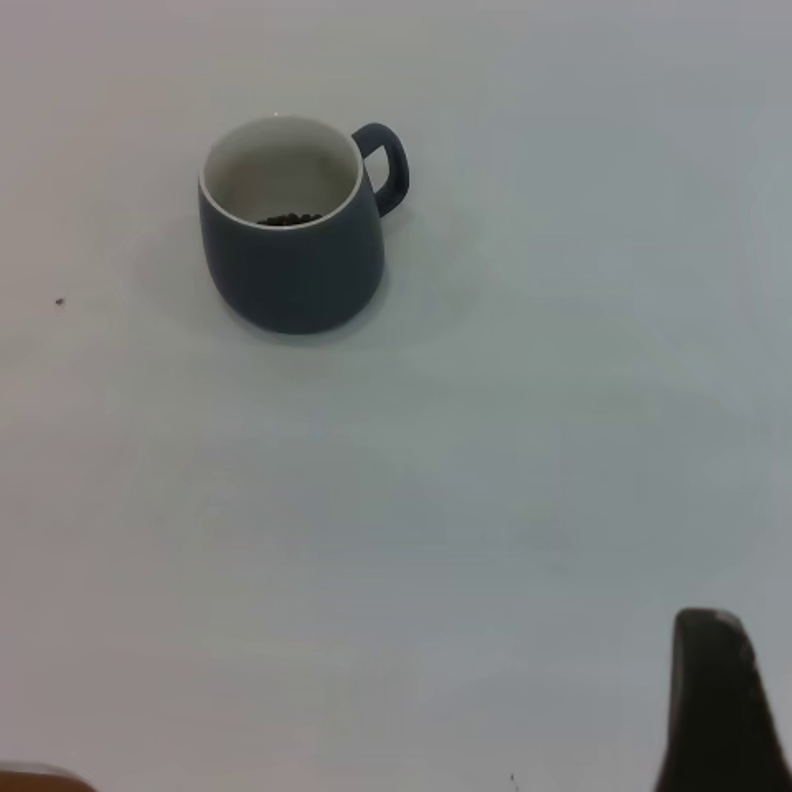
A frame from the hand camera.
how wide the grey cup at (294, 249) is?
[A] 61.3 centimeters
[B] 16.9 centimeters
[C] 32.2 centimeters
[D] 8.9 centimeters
D
